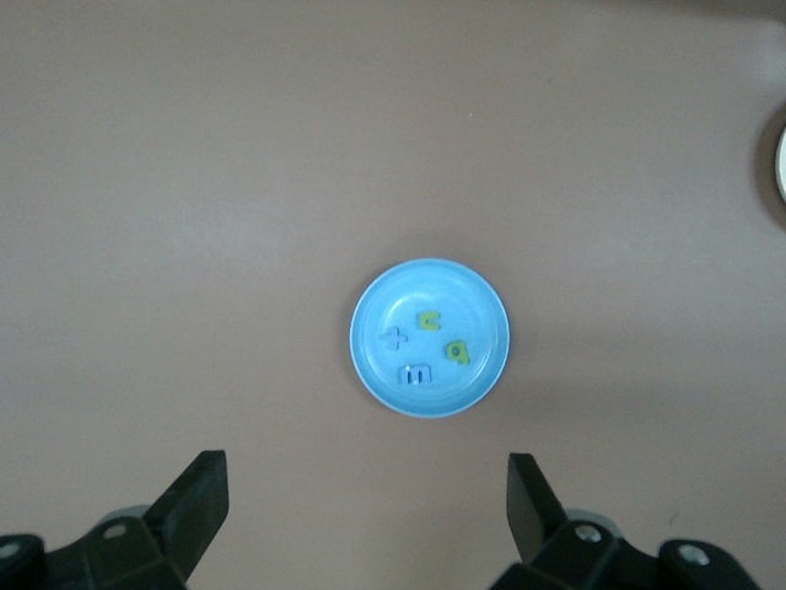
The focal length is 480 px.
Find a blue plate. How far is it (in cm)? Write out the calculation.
Position in the image: (430, 332)
Edge pixels: (350, 338), (509, 338)
Apparent size = 509 − 350 = 159 px
Real size ≈ 19.9 cm
Distance from the camera = focal length × real size ÷ apparent size = 480 × 19.9 ÷ 159 = 60.1 cm
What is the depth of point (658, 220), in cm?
61.6
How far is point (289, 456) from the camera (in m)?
0.627
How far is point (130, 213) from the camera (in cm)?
60.6
